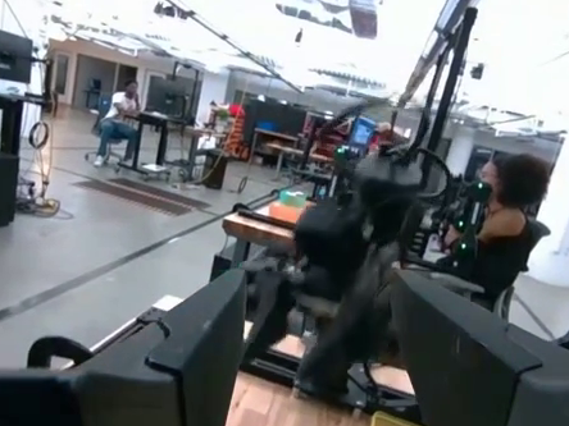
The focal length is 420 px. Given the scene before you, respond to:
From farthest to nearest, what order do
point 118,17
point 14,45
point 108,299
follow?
1. point 118,17
2. point 14,45
3. point 108,299

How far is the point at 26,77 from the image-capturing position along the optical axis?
375.8cm

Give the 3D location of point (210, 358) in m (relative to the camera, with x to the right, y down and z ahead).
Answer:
(-0.013, 0.026, 0.072)

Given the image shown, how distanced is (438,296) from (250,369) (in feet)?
2.377

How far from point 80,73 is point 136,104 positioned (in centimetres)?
96.1

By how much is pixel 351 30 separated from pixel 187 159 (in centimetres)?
274.9

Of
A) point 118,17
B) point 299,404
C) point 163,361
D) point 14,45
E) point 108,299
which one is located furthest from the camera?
point 118,17

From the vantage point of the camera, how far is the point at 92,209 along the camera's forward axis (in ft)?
14.312

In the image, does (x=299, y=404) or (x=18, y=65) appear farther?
(x=18, y=65)

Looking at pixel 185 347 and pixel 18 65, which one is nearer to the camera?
pixel 185 347

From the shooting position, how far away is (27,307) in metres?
2.351

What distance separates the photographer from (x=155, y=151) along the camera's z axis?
5942mm

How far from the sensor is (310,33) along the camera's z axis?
17.151 ft

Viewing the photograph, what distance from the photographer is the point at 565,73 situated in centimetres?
457.0

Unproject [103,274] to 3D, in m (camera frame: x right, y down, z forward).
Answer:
(-1.300, 0.442, 2.974)

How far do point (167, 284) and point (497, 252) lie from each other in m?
2.196

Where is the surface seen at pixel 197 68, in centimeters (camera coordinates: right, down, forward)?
(-115.9, -194.3, 559.5)

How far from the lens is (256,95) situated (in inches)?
219.72

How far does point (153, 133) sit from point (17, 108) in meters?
2.314

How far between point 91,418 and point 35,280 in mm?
3091

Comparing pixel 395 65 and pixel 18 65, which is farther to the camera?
pixel 395 65

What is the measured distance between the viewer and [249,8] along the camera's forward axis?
5.291 m

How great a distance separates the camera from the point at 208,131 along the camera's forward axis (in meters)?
5.618
